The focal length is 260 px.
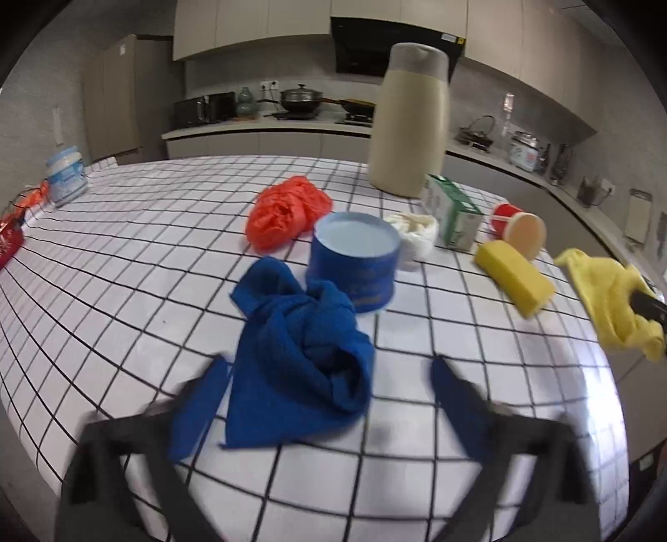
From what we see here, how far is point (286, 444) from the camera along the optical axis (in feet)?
0.402

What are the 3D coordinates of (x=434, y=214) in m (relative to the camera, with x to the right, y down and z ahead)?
(0.147, -0.094, 0.313)

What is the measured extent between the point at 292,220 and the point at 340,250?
89mm

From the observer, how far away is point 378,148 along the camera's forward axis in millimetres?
356

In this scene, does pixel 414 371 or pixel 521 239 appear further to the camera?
pixel 521 239

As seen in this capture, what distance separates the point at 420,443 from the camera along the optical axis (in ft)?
0.404

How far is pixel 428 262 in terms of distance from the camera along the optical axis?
0.835 feet

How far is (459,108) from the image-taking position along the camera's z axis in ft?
4.762

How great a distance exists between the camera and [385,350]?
0.174 metres

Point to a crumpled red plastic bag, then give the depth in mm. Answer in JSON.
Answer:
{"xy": [288, 213], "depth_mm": 245}

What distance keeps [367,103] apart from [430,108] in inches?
60.17

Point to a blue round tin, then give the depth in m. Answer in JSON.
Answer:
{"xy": [354, 261], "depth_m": 0.171}

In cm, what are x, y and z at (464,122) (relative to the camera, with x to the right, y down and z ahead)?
(112.1, -130.5, 151.7)

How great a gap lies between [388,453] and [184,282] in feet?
0.711

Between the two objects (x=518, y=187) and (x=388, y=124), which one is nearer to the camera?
(x=388, y=124)

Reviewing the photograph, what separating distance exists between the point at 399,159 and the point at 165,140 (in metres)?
2.133

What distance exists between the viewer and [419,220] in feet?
0.870

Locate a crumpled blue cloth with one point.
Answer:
(304, 355)

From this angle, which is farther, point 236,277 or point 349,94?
point 349,94

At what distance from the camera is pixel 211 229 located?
281 millimetres

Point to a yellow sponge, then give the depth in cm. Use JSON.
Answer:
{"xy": [515, 277], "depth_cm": 21.1}
